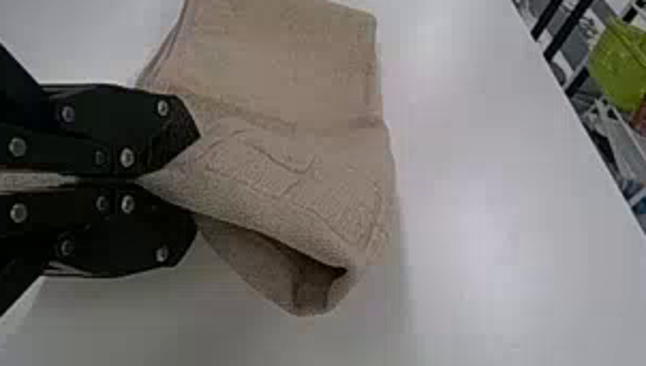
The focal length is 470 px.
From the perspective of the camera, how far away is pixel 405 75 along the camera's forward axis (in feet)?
1.54

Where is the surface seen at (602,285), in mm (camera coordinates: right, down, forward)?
(217, 80, 342)

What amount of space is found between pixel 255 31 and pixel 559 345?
1.126 ft

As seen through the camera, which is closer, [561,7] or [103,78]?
[103,78]

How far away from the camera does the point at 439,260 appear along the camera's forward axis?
31.7 centimetres

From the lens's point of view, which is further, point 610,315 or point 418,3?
point 418,3

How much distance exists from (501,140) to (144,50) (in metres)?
0.33

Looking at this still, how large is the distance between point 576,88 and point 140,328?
2.47m

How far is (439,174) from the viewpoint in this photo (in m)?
0.38

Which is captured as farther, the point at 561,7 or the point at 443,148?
the point at 561,7

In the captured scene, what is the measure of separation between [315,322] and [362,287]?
3.9cm

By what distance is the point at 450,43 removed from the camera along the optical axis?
1.807ft

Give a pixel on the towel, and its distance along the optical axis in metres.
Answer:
(279, 63), 0.395 metres

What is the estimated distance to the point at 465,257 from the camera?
324mm

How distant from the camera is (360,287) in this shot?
11.20 inches

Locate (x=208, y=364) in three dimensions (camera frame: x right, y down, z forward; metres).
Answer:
(-0.055, 0.089, 0.233)

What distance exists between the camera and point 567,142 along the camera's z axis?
47.3 cm

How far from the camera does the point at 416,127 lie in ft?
1.36
